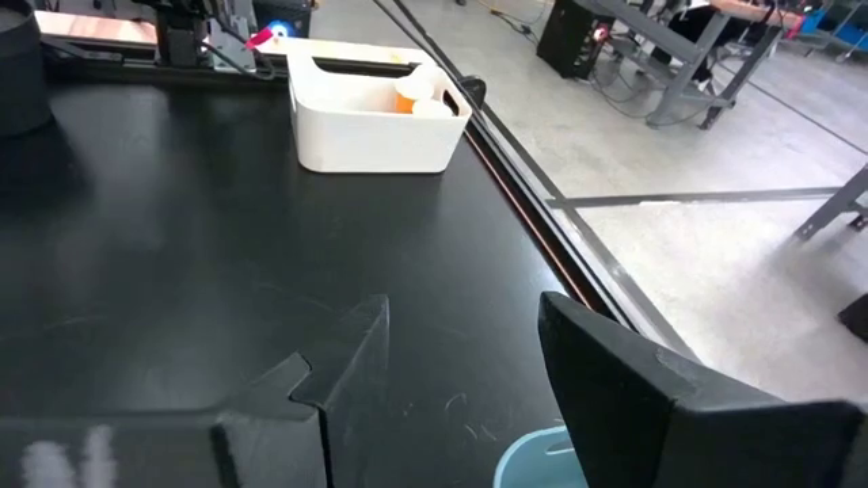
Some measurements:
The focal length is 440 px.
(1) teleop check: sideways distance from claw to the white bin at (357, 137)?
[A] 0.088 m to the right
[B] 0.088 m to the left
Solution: B
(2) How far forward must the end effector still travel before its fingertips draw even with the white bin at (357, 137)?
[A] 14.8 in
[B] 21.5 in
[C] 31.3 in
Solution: A
